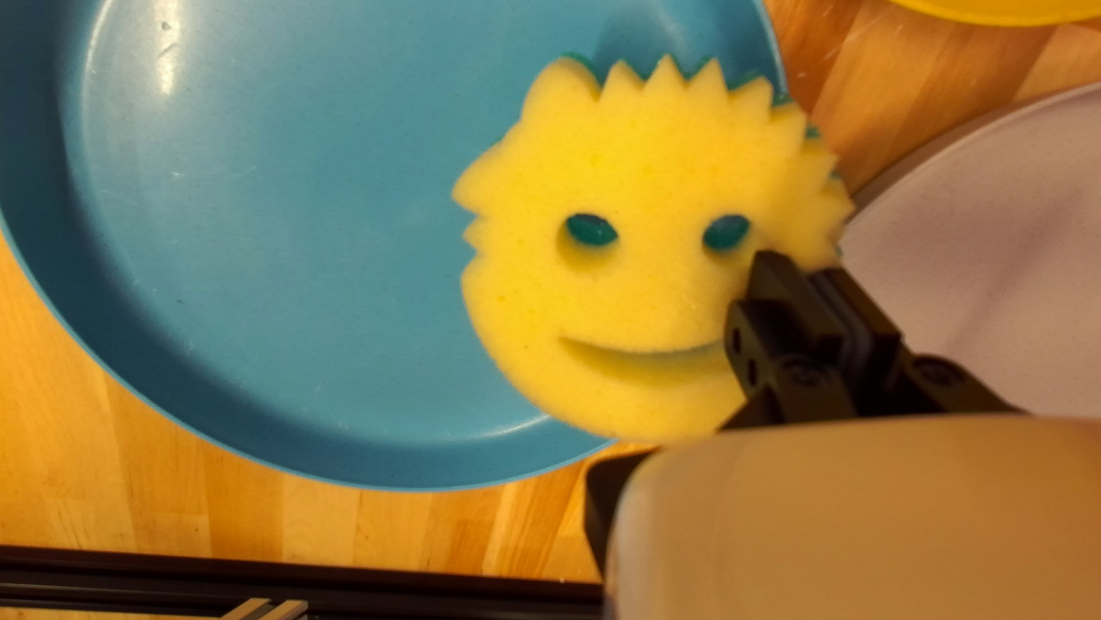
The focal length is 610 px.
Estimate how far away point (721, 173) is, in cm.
13.8
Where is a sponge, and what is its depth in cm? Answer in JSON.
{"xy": [642, 150], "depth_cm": 13.7}
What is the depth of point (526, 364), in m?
0.163
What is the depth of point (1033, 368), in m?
0.286
